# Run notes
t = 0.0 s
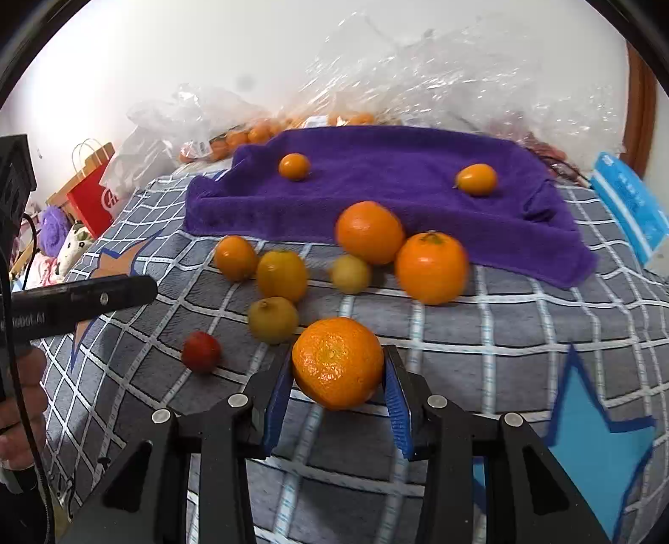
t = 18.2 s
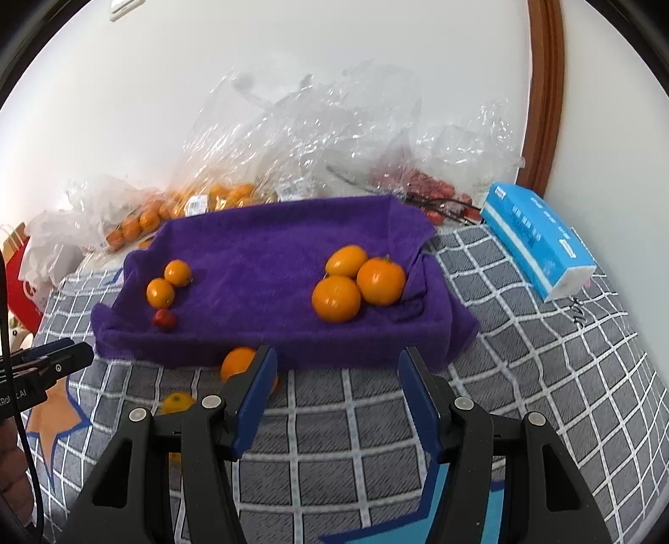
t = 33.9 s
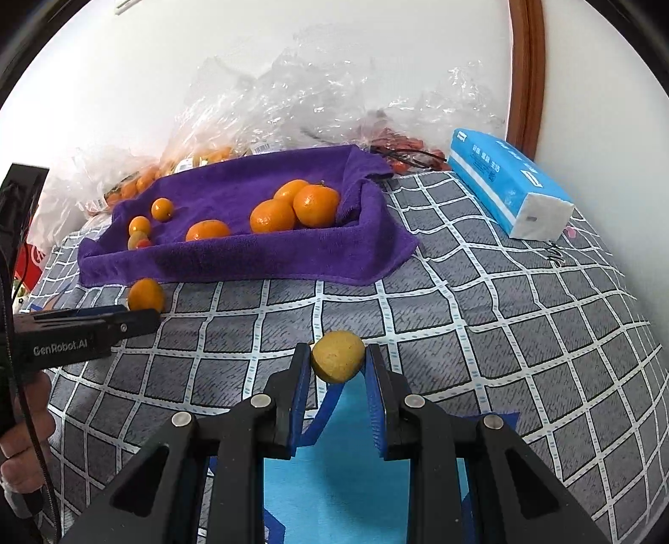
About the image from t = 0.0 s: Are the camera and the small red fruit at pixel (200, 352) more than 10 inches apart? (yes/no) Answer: no
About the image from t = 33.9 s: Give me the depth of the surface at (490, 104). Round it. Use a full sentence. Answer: Measured from the camera, the surface at (490, 104) is 15 inches away.
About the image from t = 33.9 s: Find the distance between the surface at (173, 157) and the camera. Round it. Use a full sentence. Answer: The distance between the lens and the surface at (173, 157) is 16 inches.
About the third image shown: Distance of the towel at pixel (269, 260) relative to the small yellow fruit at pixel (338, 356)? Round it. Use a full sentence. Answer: Between the small yellow fruit at pixel (338, 356) and the towel at pixel (269, 260), the distance is 4 inches.
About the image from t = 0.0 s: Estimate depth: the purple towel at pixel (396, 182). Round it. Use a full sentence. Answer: The photo places the purple towel at pixel (396, 182) at a depth of 10 inches.
